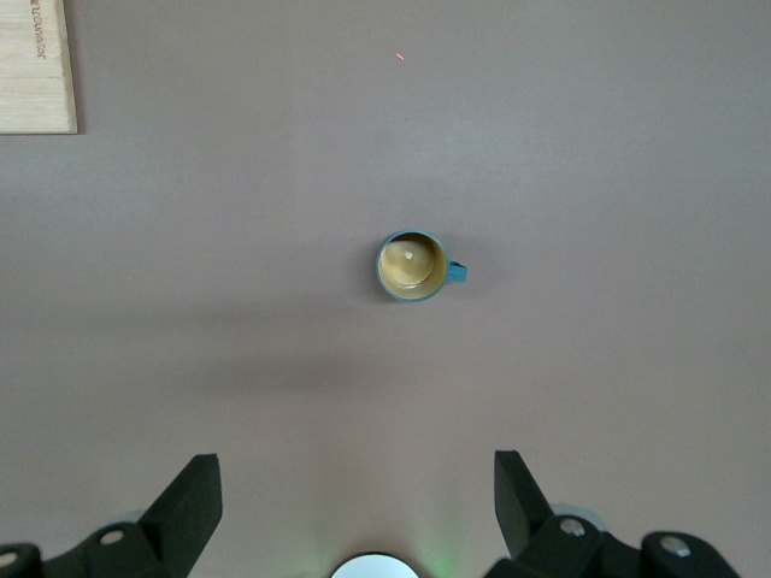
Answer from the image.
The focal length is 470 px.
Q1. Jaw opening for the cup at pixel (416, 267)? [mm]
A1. 92 millimeters

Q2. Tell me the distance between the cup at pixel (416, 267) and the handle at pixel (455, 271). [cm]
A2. 6 centimeters

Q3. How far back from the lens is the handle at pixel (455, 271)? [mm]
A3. 578 millimeters

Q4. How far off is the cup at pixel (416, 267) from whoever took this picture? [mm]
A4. 617 millimeters

